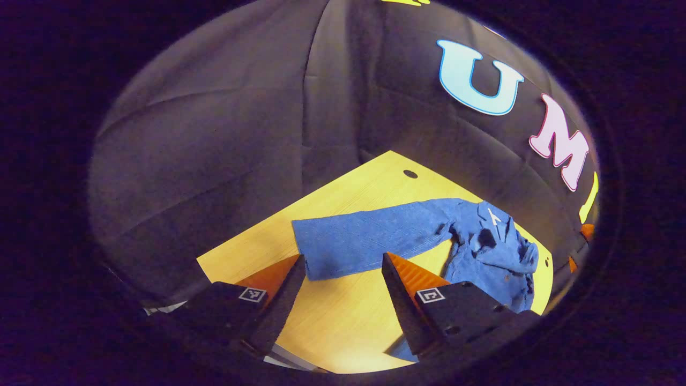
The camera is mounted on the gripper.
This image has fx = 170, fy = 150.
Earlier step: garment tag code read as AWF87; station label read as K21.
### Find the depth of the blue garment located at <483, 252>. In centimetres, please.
Approx. 26.4 cm.

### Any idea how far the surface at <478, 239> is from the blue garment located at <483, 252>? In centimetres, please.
Approx. 4.4 cm.

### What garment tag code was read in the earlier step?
AWF87

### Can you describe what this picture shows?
A gripper's two jaws reach over a yellow wooden table with a crumpled blue garment on it, in front of a dark fabric backdrop with colourful letters.

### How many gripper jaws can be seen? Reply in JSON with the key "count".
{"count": 2}

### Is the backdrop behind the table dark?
Yes, it is dark.

